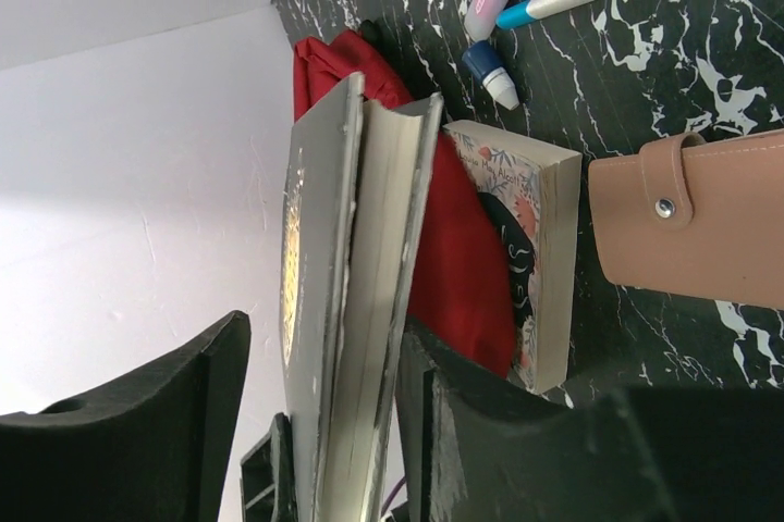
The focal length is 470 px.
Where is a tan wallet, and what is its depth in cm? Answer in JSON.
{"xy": [696, 200], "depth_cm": 21.0}
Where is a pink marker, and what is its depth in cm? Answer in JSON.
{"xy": [478, 24], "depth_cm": 31.7}
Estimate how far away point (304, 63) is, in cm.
55.0
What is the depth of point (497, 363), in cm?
37.8
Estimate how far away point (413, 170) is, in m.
0.106
